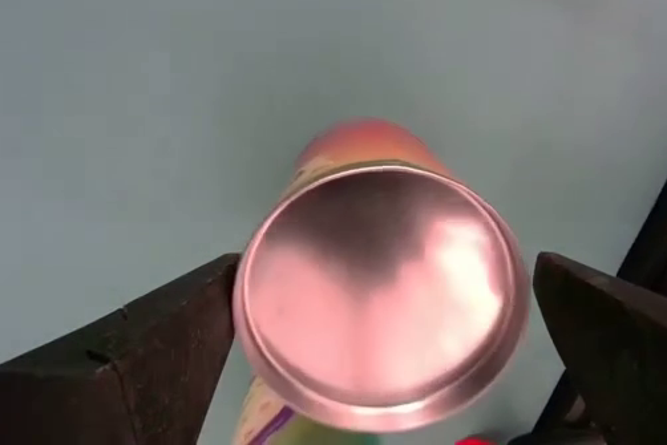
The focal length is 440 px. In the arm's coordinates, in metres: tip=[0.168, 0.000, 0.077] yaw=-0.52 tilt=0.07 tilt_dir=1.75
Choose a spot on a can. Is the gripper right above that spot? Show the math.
Can: at (380, 303)
Spot straight below the gripper: (402, 279)
Offset right in the picture ≈ -0.005 m
Offset up in the picture ≈ -0.005 m
Picture right, in the arm's axes = (cos(yaw), sin(yaw)) = (cos(-0.52), sin(-0.52)) = (0.868, -0.497)
Picture up, in the arm's axes = (-sin(yaw), cos(yaw)) = (0.497, 0.868)
Move = offset right × picture right + offset up × picture up = -0.005 × (0.868, -0.497) + (-0.005) × (0.497, 0.868) = (-0.007, -0.002) m
Target = tip + move = (0.168, 0.000) + (-0.007, -0.002) = (0.161, -0.002) m
Distance to move = √((-0.007)² + (-0.002)²) = 0.007 m
Lined up (within 0.02 m)? 0.007 < 0.02, so yes
